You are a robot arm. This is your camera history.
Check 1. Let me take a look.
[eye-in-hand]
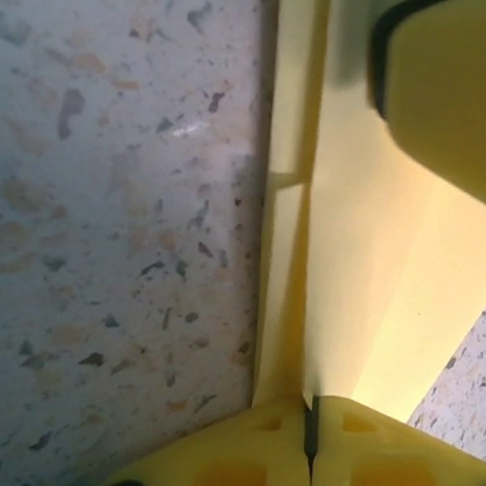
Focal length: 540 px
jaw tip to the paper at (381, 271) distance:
3.0 cm.
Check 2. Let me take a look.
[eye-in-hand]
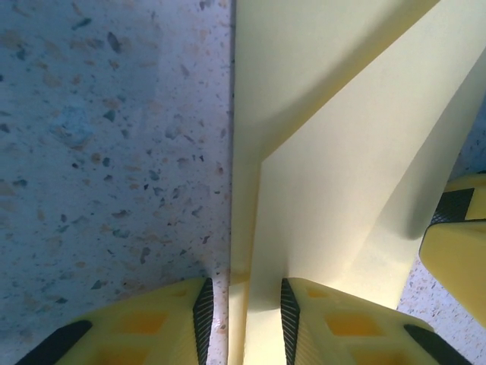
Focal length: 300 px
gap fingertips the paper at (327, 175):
4.4 cm.
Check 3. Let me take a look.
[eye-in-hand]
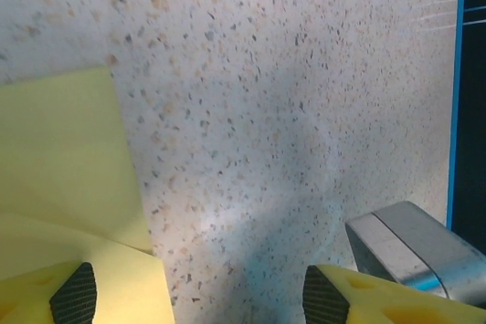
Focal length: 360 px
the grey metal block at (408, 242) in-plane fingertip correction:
Right: 6.2 cm / up: 0.1 cm.
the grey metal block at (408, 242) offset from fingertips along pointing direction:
1.4 cm.
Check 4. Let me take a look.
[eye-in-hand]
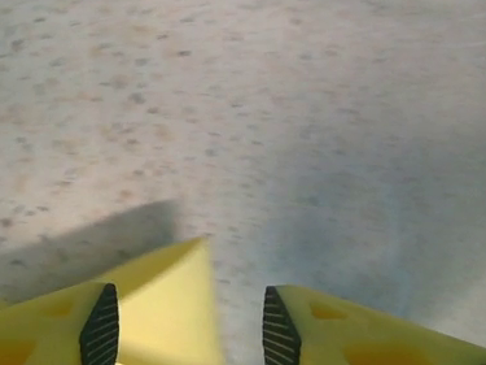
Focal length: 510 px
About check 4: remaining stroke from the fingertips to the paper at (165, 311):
4.7 cm.
